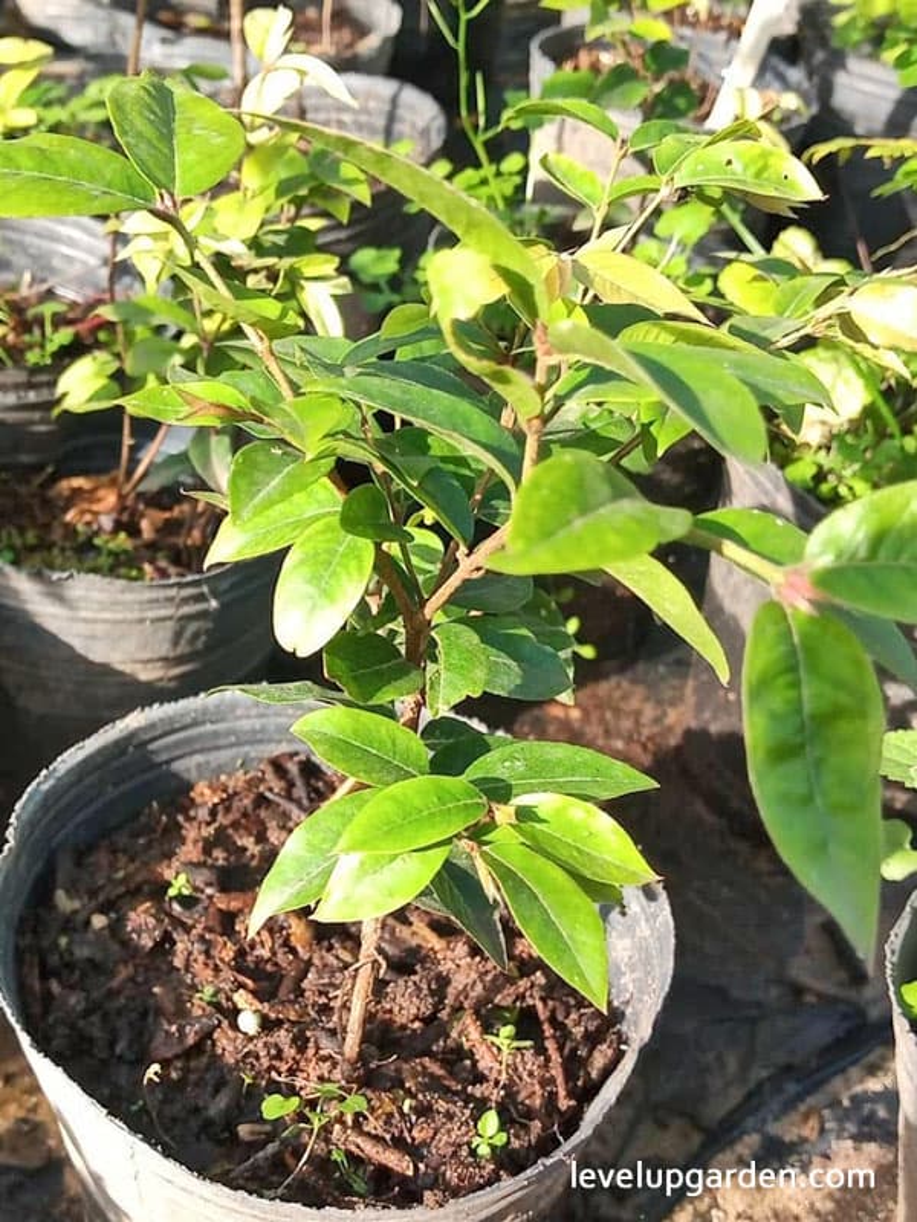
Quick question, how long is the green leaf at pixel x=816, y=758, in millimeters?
It measures roughly 69 mm.
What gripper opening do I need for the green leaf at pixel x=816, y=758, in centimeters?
About 2.6 cm, judging by the image.
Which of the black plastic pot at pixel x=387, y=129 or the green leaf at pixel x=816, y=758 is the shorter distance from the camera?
The green leaf is closer to the camera.
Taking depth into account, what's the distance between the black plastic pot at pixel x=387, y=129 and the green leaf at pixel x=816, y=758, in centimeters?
~81.8 cm
